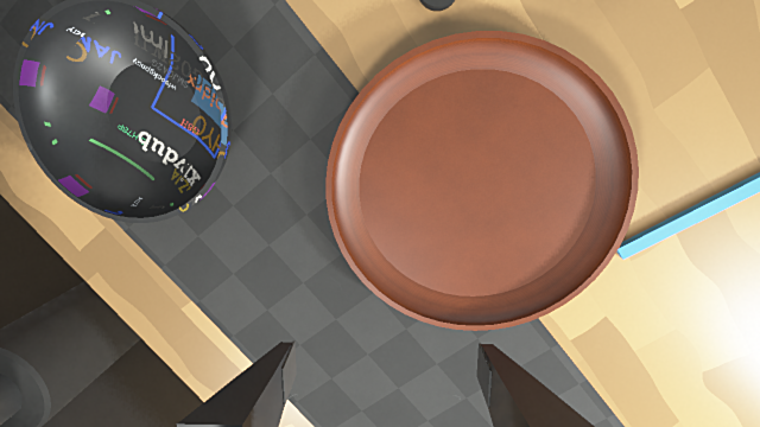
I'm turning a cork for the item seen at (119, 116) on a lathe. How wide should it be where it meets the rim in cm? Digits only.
12.9

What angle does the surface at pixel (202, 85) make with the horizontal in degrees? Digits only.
32

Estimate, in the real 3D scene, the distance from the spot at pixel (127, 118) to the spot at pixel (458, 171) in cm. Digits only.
23.1

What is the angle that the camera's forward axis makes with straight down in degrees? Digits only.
17

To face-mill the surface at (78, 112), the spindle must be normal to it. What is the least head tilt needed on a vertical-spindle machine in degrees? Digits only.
33

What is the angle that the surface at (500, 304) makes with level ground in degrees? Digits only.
26

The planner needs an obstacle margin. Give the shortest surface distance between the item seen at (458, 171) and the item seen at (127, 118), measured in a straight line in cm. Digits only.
6.1

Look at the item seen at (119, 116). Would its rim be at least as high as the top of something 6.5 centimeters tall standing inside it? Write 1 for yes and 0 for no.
0

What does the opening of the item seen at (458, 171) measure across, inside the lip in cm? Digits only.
19.0

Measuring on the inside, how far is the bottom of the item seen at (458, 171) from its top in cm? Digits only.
1.3

